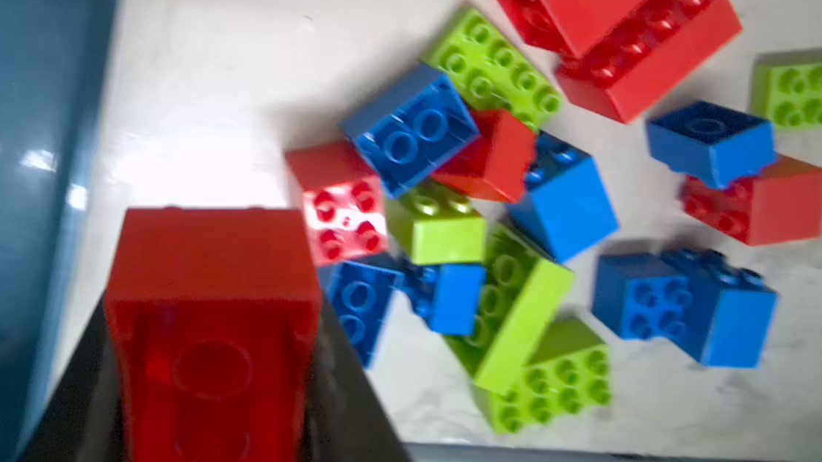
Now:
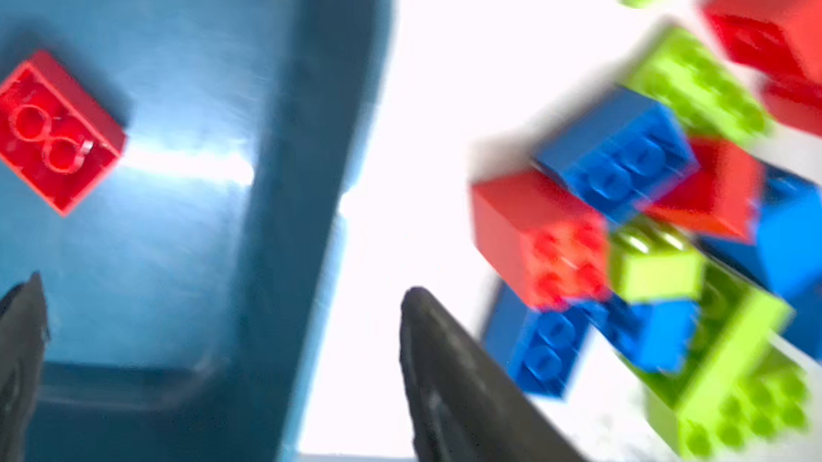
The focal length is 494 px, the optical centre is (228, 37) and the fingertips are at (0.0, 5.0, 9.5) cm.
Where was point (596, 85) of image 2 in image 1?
[401, 61]
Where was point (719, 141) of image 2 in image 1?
[498, 111]
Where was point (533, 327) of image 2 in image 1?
[334, 290]
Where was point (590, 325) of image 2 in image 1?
[394, 291]
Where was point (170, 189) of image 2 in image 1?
out of view
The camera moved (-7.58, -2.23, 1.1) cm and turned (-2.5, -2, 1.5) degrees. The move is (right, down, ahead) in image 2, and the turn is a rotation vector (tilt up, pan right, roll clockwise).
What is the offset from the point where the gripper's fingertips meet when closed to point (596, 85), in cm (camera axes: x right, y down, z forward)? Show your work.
Match in image 1: (401, 61)
Lens distortion: small
Without the rotation = (401, 61) rotated by (2.5, 2, -1.5) degrees = (421, 35)
Disparity in x = 421 - 596 = -175 px
Pixels from centre = 421 - 228 = 193 px
Depth = (focal length * move right - pixels from centre * move ahead) / disparity = (494 * (-7.58) - 193 * 1.1) / (-175) = (-3744.52 - 212.3) / (-175) = -3956.82 / (-175) = 22.6 cm
Right of the camera = (x - centre x) * depth / focal length = (596 - 228) * 22.6 / 494 = 16.8 cm
Down from the camera = (y - centre y) * depth / focal length = (85 - 37) * 22.6 / 494 = 2.2 cm
Offset = (right, down, depth) - fingertips = (16.8, 2.2, 22.6) - (0.0, 5.0, 9.5) = (16.8, -2.8, 13.1) cm
Is that point where the fingertips would close? no
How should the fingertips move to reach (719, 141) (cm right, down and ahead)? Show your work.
Match in image 1: (498, 111)
Lens distortion: small
Without the rotation = (498, 111) rotated by (2.5, 2, -1.5) degrees = (521, 83)
Disparity in x = 521 - 719 = -198 px
Pixels from centre = 521 - 228 = 293 px
Depth = (focal length * move right - pixels from centre * move ahead) / disparity = (494 * (-7.58) - 293 * 1.1) / (-198) = (-3744.52 - 322.3) / (-198) = -4066.82 / (-198) = 20.5 cm
Right of the camera ~ 20.5 cm
Down from the camera ~ 4.1 cm
Offset = (right, down, depth) - fingertips = (20.5, 4.1, 20.5) - (0.0, 5.0, 9.5) = (20.5, -0.9, 11.0) cm
Is that point where the fingertips would close? no
